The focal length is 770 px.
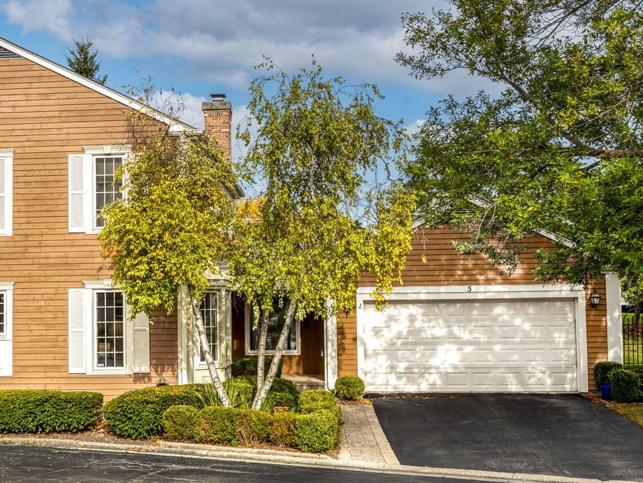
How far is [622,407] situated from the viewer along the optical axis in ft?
59.2

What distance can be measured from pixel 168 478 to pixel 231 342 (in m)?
9.62

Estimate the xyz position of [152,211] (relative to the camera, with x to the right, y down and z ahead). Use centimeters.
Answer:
(-322, -57, 1438)

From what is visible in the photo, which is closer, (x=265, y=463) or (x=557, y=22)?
(x=265, y=463)

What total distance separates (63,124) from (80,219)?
227cm

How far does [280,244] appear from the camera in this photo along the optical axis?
1419cm

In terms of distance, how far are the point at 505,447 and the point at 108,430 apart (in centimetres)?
747

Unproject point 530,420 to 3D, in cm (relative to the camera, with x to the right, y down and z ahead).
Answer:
(437, 379, 1679)

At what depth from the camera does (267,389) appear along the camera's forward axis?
15.3m

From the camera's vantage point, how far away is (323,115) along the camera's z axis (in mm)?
14358

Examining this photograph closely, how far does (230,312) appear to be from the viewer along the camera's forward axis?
1910 cm

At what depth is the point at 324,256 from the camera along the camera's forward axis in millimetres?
14495

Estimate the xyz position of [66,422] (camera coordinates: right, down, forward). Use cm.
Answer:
(-492, 349, 1432)

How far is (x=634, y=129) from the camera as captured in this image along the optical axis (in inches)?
618

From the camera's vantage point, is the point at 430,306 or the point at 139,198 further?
the point at 430,306

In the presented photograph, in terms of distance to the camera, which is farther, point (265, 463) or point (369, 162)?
point (369, 162)

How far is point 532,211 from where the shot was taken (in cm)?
1435

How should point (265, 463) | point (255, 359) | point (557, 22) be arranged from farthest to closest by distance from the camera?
point (255, 359), point (557, 22), point (265, 463)

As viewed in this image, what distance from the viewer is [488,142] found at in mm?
16418

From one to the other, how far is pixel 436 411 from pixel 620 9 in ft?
30.0

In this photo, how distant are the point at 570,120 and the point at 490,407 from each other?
7013 mm

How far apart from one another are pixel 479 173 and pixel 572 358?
573 cm

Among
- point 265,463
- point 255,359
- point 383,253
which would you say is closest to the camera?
point 265,463
